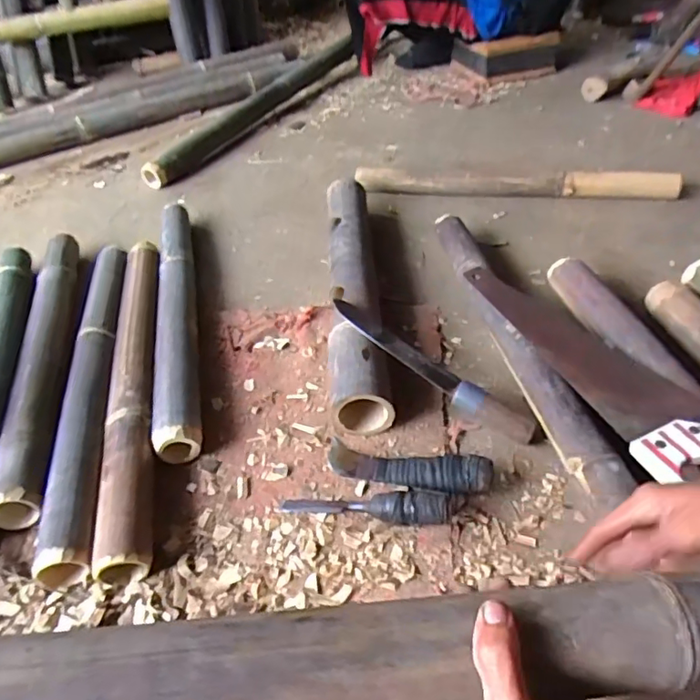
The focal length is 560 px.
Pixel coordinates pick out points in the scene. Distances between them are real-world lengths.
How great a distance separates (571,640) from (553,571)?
0.314m

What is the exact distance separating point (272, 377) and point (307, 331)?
10.1 cm

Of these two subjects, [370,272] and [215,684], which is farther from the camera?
[370,272]

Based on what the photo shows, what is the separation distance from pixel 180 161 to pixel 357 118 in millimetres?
483

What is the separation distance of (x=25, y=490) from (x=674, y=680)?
63.8 cm

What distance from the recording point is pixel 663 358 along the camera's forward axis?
0.690 metres

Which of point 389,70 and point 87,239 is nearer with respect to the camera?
point 87,239

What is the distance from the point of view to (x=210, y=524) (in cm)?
64.5

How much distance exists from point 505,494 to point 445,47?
4.855 feet

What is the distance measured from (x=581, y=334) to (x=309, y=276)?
0.475 metres

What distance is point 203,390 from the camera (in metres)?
0.786

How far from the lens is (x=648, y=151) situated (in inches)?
44.71

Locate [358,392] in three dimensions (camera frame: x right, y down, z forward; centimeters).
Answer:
(1.1, 5.1, 67.6)

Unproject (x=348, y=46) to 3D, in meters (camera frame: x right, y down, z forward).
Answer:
(-0.004, -0.982, 1.803)

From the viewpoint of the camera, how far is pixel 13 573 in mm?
605

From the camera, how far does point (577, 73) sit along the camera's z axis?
4.560 feet

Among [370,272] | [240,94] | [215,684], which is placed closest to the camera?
[215,684]

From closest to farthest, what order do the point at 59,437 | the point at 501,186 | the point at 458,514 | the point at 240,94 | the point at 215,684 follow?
the point at 215,684
the point at 458,514
the point at 59,437
the point at 501,186
the point at 240,94

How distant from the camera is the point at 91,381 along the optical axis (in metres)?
0.774

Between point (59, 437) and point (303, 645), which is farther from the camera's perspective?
point (59, 437)

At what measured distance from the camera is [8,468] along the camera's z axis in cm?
65.4

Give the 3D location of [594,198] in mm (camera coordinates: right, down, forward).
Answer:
(453, -281, 1031)

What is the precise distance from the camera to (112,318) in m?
0.874
